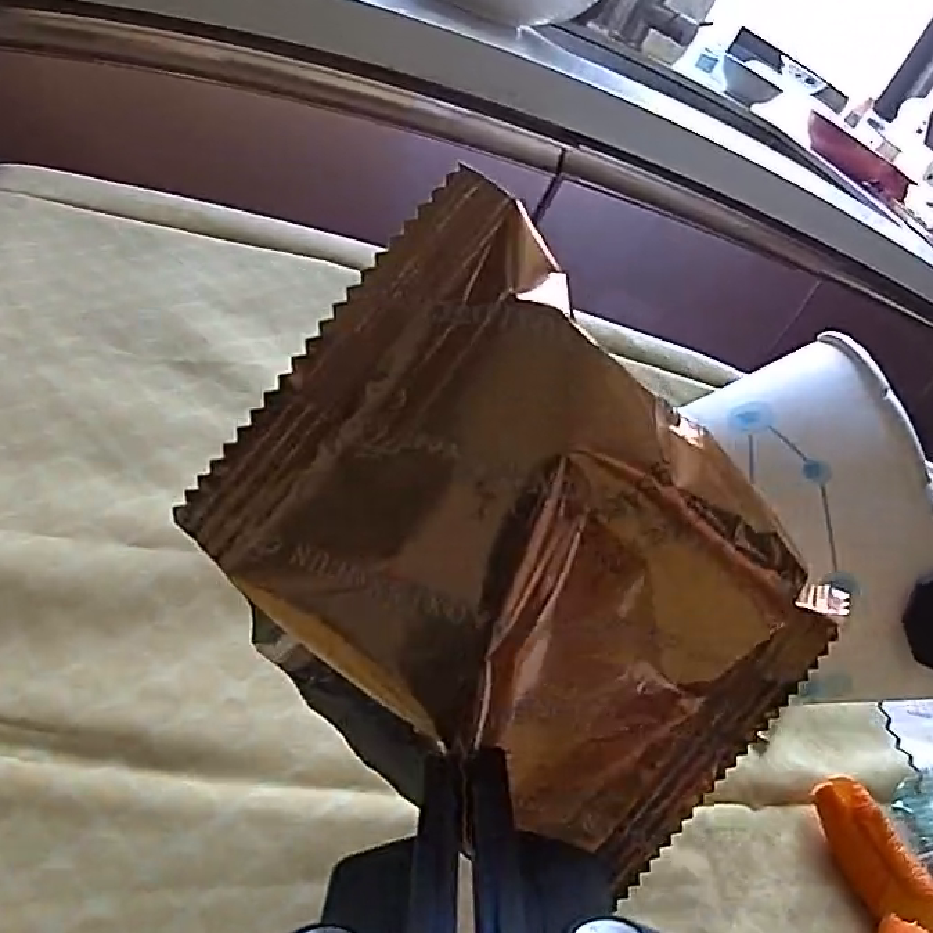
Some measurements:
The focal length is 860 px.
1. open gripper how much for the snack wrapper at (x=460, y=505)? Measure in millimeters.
around 53 millimeters
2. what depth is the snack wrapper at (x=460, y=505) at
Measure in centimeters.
around 10.5 centimeters
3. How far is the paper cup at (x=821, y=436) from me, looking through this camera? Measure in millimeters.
around 155 millimeters
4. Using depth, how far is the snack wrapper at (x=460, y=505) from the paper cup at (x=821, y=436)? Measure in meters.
around 0.088 meters
